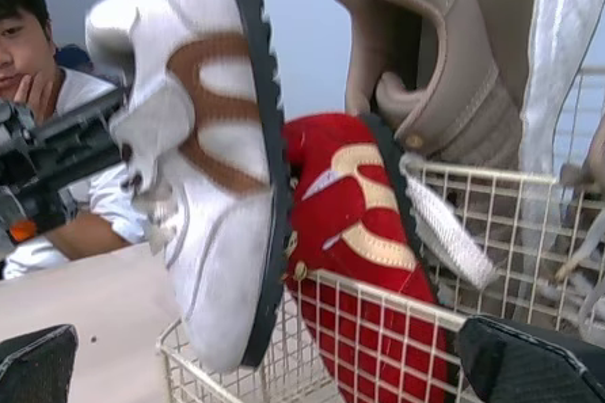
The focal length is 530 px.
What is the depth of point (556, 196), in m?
0.24
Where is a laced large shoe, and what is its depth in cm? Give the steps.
Pixel: (201, 122)
Opposite edges: (135, 191), (282, 152)
Size in the image = √((282 - 135)² + (191 - 152)²) = 152 px
Actual size ≈ 6.1 cm
Distance = focal length · actual size / size in the image = 530 · 6.1 / 152 = 21.3 cm
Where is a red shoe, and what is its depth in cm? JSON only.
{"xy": [354, 228], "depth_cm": 23.3}
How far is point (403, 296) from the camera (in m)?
0.23
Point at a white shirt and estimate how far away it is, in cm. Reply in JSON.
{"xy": [98, 194], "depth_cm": 90.7}
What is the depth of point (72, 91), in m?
0.90
